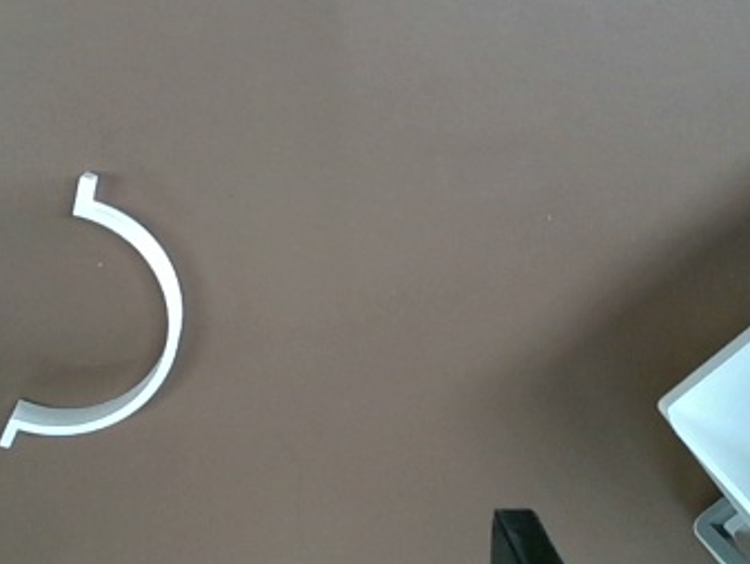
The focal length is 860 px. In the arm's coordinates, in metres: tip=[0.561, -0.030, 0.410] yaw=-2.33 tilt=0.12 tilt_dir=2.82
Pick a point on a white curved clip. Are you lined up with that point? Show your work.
White curved clip: pixel (174, 316)
Going straight down, the gripper lands at: (248, 176)
Gap right in the image ≈ -0.053 m
Gap up in the image ≈ -0.091 m
Image right, in the arm's axes = (cos(yaw), sin(yaw)) = (cos(-2.33), sin(-2.33)) = (-0.688, -0.725)
Image up, in the arm's axes = (-sin(yaw), cos(yaw)) = (0.725, -0.688)
Move = gap right × image right + gap up × image up = -0.053 × (-0.688, -0.725) + (-0.091) × (0.725, -0.688) = (-0.030, 0.101) m
New position = tip + move = (0.561, -0.030) + (-0.030, 0.101) = (0.531, 0.071) m
Length of the move = √((-0.030)² + 0.101²) = 0.105 m
Lined up (within 0.02 m)? 0.105 ≥ 0.02, so no
